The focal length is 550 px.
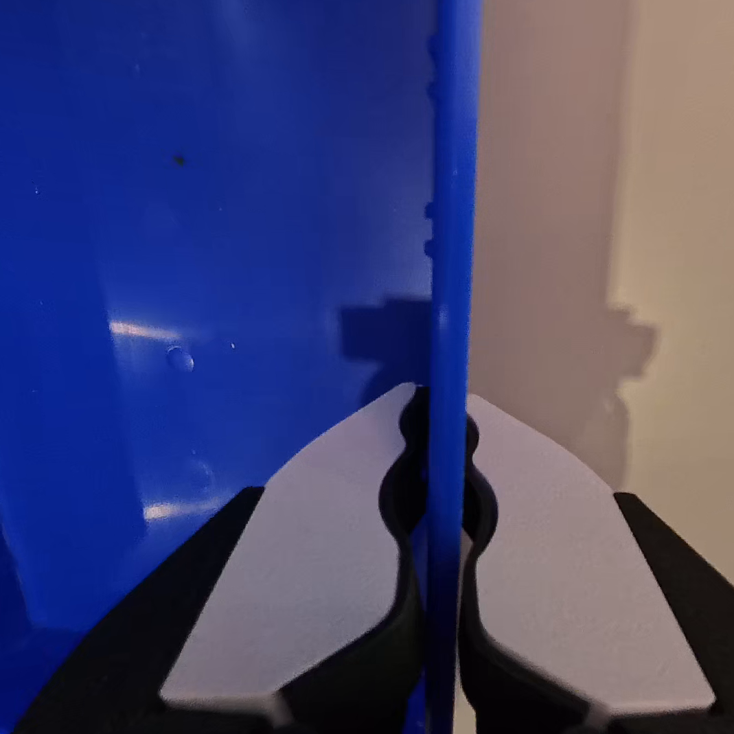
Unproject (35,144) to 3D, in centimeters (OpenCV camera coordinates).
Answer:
(-9.5, -6.3, 19.2)

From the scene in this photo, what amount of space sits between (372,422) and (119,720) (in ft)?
0.21

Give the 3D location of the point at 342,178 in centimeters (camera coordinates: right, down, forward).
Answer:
(-0.5, -5.2, 17.0)

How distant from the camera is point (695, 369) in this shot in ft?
0.52

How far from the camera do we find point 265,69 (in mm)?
169

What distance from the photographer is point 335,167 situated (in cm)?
17.0

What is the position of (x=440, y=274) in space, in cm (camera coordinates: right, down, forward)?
(1.2, -1.3, 8.2)

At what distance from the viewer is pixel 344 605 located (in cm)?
7.1

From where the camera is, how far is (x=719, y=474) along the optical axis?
161 millimetres

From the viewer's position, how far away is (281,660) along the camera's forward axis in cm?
6.4

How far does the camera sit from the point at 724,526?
0.16 metres

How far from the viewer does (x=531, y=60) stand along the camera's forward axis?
153mm

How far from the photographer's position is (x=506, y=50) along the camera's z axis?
0.506 ft
